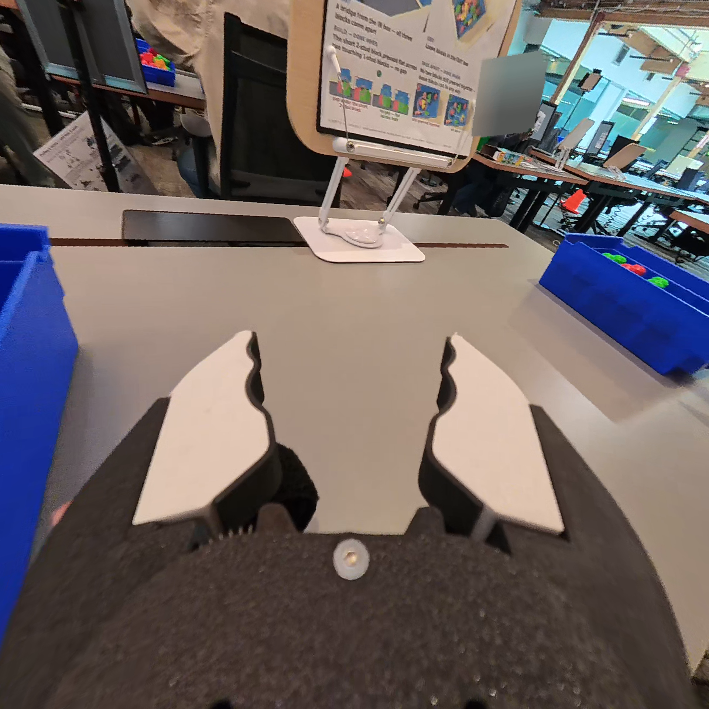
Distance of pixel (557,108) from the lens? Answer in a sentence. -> In camera coordinates, pixel (557,108) has a depth of 2.851 m.
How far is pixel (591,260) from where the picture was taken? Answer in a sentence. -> From the look of it, pixel (591,260) is 0.526 m from the camera.
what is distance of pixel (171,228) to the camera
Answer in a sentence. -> The camera depth at pixel (171,228) is 0.442 m.
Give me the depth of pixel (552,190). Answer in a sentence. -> The range from the camera to pixel (552,190) is 2.678 m.
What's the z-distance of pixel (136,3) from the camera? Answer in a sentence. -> Seen from the camera, pixel (136,3) lies at a depth of 0.907 m.
